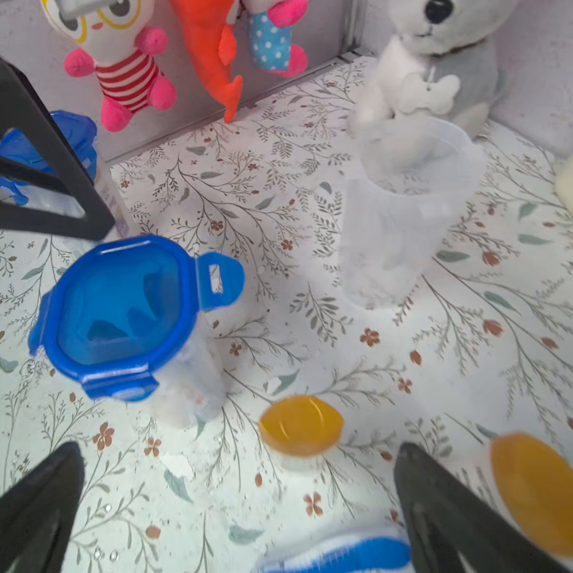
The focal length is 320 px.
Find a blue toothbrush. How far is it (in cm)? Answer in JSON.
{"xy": [336, 554], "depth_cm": 20.7}
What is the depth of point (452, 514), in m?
0.072
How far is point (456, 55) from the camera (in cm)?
30.8
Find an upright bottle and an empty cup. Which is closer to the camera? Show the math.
Upright bottle: pixel (300, 431), depth ≈ 15.2 cm
Empty cup: pixel (400, 209), depth ≈ 20.0 cm
Compare the depths: 15.2 < 20.0
Closer to the camera: upright bottle
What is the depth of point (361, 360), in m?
0.285
